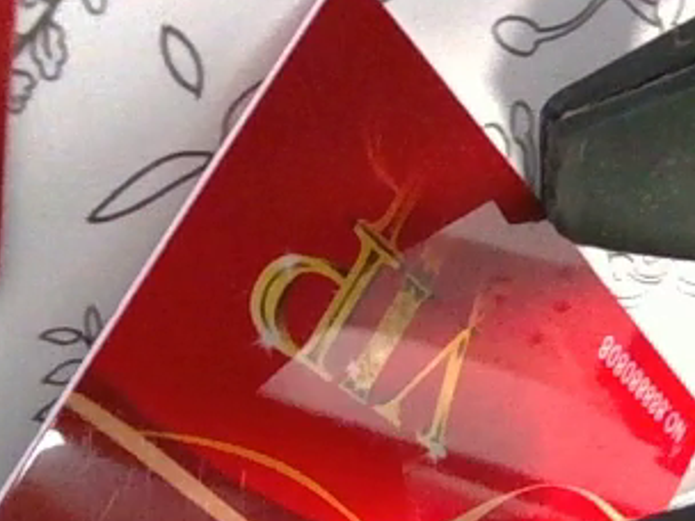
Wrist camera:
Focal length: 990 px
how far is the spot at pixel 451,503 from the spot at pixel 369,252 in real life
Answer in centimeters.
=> About 2.8 centimeters apart.
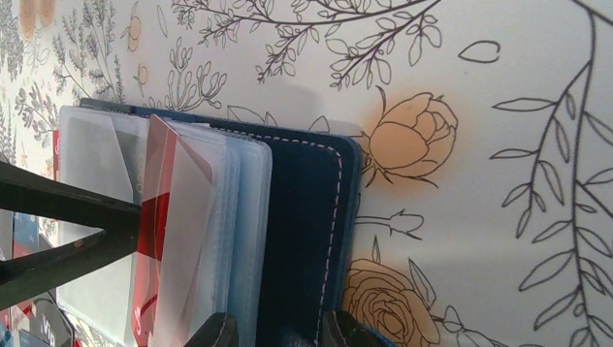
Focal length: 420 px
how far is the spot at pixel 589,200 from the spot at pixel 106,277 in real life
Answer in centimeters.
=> About 16.6 centimeters apart.
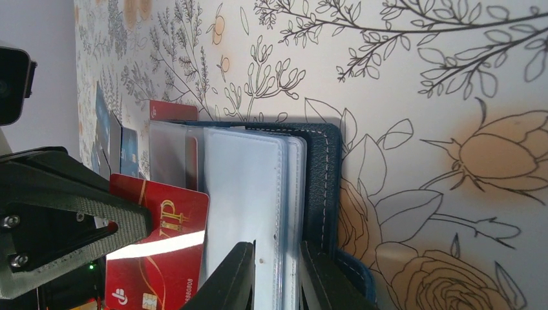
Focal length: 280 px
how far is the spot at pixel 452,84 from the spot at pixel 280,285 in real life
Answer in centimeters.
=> About 8.5 centimeters apart.
